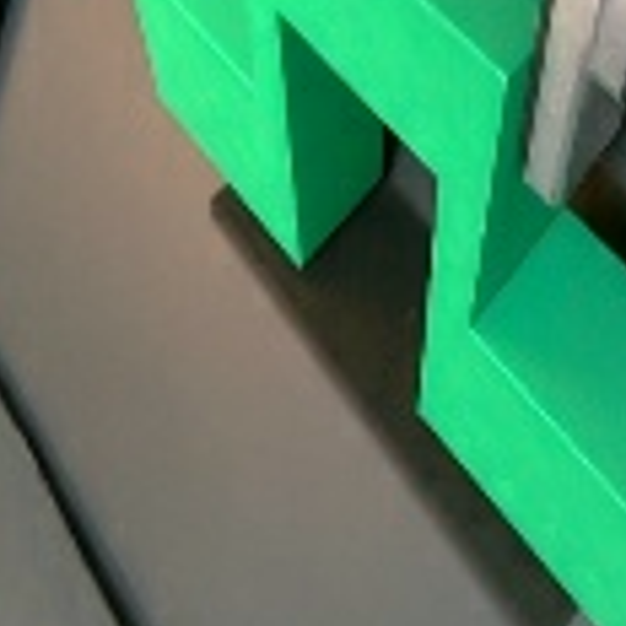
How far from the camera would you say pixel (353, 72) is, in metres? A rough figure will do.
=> Pixel (353, 72) sits about 0.14 metres away.
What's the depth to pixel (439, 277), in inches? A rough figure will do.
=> That's 6 inches.
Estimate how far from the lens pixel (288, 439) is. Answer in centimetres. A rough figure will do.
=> That's 27 centimetres.
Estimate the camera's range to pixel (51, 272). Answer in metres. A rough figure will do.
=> Looks like 0.34 metres.
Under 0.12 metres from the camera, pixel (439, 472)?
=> No
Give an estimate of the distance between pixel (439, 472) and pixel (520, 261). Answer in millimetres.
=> About 51 millimetres.
